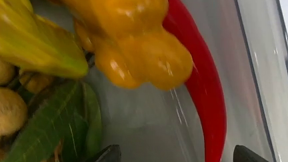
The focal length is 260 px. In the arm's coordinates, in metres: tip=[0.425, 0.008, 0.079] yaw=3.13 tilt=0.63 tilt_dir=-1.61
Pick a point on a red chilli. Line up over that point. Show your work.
Red chilli: pixel (199, 81)
Going straight down, the gripper lands at: (175, 121)
Gap right in the image: about 0.016 m
Gap up in the image: about 0.036 m
Image right, in the arm's axes = (cos(yaw), sin(yaw)) = (cos(3.13), sin(3.13)) = (-1.000, 0.012)
Image up, in the arm's axes = (-sin(yaw), cos(yaw)) = (-0.012, -1.000)
Move = gap right * image right + gap up * image up = 0.016 * (-1.000, 0.012) + 0.036 * (-0.012, -1.000) = (-0.016, -0.036) m
New position = tip + move = (0.425, 0.008) + (-0.016, -0.036) = (0.409, -0.028) m
Distance to move = sqrt((-0.016)^2 + (-0.036)^2) = 0.039 m
Lined up to begin with (within 0.02 m)? 0.039 >= 0.02, so no
